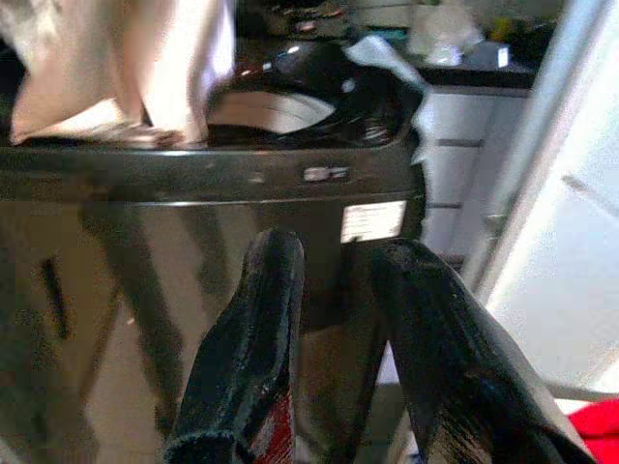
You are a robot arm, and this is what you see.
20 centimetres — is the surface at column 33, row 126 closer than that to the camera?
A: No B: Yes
A
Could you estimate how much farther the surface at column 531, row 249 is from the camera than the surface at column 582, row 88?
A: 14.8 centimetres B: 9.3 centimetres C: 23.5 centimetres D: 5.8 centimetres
D
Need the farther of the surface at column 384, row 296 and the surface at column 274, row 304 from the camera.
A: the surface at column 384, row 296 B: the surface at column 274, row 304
A
